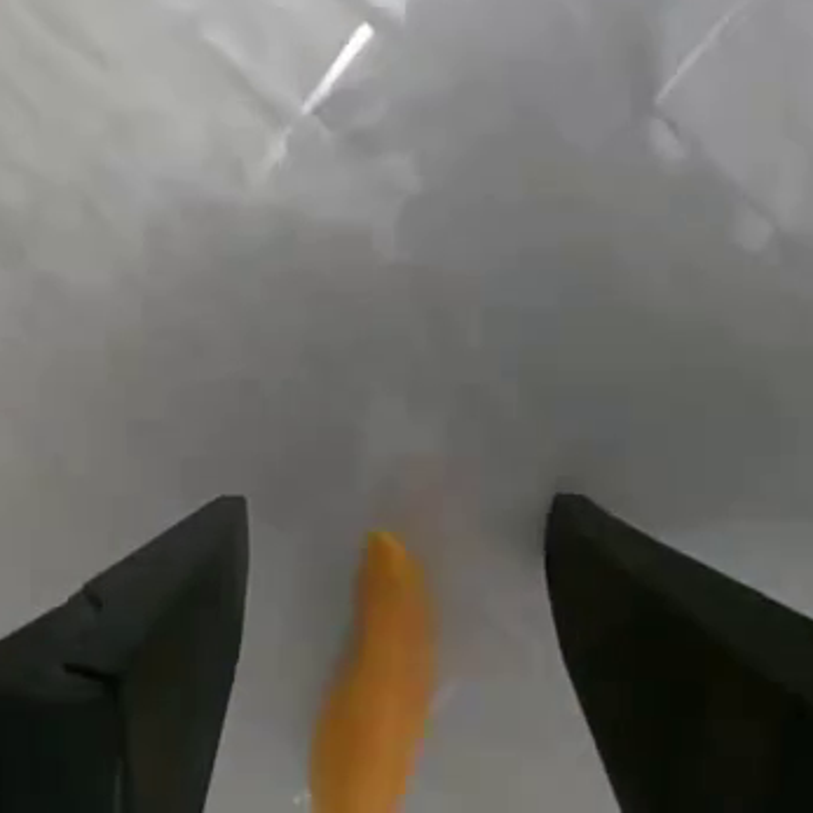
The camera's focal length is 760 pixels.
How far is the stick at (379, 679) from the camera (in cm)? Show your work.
True span ≈ 1.5 cm
Edges: (339, 668), (434, 694)
Span in pixels = √((434 − 339)² + (694 − 668)²) = 98 px
Depth = focal length × true span / span in pixels = 760 × 1.5 / 98 = 11.6 cm
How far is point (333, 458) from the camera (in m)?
0.102
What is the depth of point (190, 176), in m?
0.091
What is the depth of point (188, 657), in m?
0.075
